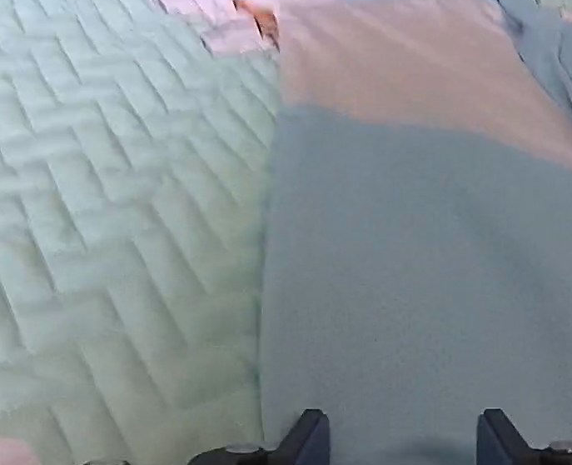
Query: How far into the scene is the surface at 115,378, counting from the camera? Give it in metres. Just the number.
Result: 0.161
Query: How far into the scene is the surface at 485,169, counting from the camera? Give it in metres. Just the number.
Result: 0.276
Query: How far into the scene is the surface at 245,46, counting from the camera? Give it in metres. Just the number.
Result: 0.310
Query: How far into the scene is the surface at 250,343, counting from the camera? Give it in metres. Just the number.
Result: 0.183
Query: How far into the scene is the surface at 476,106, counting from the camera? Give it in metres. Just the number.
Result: 0.327
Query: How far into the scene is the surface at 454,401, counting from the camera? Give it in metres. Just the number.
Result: 0.180
